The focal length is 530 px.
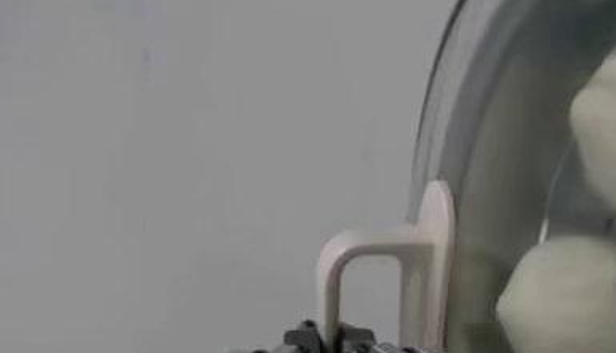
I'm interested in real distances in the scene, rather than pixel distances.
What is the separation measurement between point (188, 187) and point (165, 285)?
10.0 cm

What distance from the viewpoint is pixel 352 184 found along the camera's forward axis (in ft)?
1.70

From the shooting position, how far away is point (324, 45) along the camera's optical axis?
0.51 metres

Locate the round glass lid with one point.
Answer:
(471, 64)

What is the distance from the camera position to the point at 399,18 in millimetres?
508

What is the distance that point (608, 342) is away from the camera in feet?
0.78

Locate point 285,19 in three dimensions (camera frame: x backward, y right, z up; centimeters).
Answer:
(-50.4, -2.2, 14.6)

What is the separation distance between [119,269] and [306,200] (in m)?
0.20

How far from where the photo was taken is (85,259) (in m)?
0.51

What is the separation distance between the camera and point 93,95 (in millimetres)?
502

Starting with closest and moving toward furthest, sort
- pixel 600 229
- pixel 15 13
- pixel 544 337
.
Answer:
pixel 544 337 < pixel 600 229 < pixel 15 13

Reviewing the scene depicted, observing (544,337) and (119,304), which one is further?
(119,304)

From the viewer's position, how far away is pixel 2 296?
0.51 metres

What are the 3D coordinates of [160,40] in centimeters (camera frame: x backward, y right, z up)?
(-50.1, -13.9, 12.7)

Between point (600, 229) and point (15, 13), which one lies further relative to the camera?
point (15, 13)

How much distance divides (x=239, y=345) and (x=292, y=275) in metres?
0.09

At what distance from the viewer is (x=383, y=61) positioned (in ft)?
1.68

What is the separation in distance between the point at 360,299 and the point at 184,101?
10.25 inches
